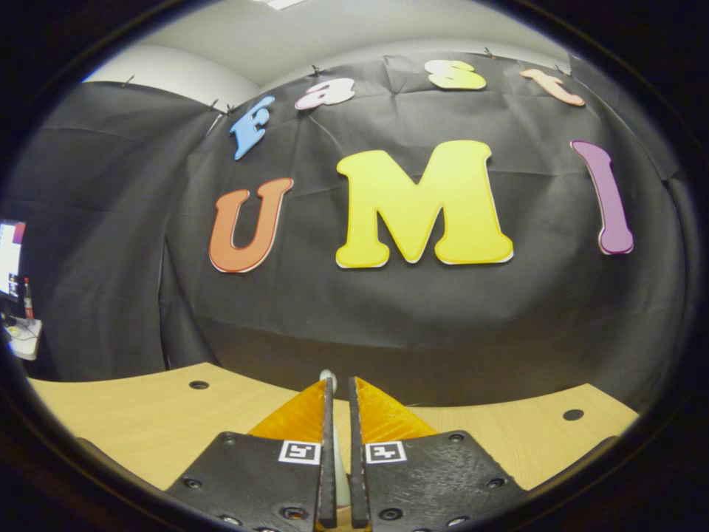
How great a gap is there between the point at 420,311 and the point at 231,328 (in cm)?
50.5

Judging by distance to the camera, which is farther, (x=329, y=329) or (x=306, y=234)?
(x=306, y=234)

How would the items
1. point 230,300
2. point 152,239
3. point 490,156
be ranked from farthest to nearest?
point 152,239
point 230,300
point 490,156

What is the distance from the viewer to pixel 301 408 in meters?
0.096

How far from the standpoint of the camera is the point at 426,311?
1.351 ft

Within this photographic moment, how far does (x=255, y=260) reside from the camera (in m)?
0.592

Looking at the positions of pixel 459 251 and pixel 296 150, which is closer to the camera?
pixel 459 251

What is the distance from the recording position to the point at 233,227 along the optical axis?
2.177 feet

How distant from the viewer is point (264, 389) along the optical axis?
1.641 ft

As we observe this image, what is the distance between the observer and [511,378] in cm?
33.7

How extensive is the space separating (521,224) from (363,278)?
34.1cm

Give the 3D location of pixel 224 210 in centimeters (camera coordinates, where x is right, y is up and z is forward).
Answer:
(-44.4, 21.9, 70.1)

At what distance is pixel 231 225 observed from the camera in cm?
66.8

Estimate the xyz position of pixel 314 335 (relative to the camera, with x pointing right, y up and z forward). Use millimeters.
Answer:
(-84, -169, 479)

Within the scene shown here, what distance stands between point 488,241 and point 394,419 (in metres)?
0.399

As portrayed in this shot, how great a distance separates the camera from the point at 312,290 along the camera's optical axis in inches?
19.88

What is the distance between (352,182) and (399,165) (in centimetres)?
11.8

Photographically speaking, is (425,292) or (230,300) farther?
(230,300)

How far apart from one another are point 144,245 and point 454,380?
118.6cm

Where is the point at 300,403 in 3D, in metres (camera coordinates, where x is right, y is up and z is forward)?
(-0.027, -0.081, 0.101)

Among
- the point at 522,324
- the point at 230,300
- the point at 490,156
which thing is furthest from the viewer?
the point at 230,300

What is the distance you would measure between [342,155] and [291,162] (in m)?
0.176

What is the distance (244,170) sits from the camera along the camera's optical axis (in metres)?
0.708
